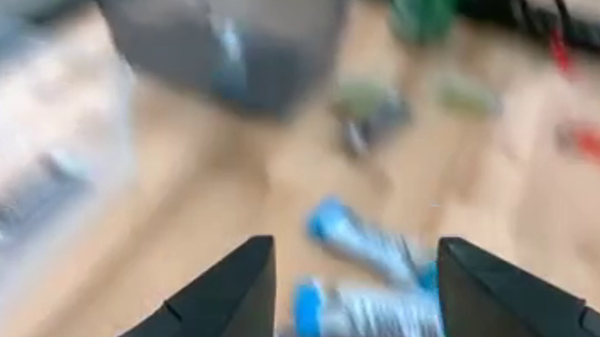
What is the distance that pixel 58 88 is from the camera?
0.463m

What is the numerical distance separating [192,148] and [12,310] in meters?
0.167

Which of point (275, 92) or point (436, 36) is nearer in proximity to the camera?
point (275, 92)

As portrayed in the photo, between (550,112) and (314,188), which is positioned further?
(550,112)

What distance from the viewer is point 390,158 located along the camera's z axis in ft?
1.413

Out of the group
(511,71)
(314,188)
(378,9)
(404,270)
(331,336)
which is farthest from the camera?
(378,9)

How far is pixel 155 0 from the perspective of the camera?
53.1 cm

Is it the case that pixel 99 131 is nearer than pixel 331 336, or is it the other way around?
pixel 331 336

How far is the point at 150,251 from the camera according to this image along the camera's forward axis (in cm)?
34.6

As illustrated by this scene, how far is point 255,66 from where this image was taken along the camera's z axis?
0.417 metres

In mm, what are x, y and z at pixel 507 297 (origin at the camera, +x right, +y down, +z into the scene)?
(30, 18, 78)

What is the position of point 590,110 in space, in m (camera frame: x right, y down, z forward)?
(0.269, -0.053, 0.500)

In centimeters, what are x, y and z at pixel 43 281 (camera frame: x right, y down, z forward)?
(-15.0, 6.7, 32.4)

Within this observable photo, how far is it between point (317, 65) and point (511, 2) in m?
0.264

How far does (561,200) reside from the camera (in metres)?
0.409

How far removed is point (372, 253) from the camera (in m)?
0.343

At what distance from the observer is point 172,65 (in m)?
0.459

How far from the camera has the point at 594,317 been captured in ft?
0.234

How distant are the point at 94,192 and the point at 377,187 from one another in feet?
0.655

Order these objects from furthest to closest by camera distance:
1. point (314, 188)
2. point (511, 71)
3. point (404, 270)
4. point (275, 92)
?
point (511, 71) > point (275, 92) > point (314, 188) > point (404, 270)

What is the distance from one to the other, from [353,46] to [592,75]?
243 mm

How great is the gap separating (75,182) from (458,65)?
1.207 feet

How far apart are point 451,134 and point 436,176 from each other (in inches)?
2.31
